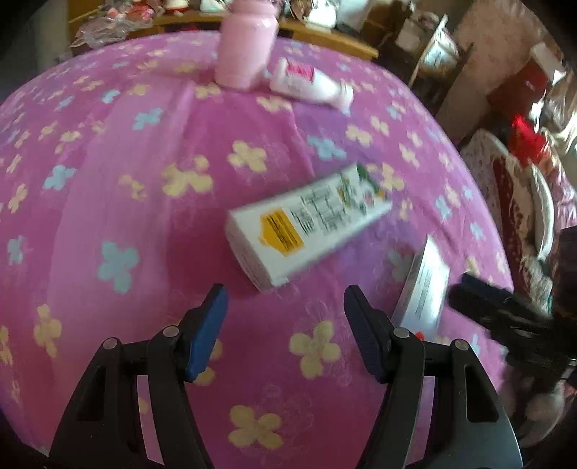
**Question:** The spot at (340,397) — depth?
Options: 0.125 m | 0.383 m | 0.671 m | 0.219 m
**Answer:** 0.125 m

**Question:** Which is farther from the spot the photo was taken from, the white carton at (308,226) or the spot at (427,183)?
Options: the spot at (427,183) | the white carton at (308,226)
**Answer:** the spot at (427,183)

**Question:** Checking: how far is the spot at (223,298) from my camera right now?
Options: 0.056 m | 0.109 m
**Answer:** 0.109 m

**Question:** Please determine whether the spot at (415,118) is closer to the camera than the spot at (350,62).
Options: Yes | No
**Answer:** Yes

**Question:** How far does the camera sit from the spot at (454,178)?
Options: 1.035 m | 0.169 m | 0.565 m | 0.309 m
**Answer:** 0.309 m

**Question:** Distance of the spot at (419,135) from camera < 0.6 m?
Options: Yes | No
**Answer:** Yes

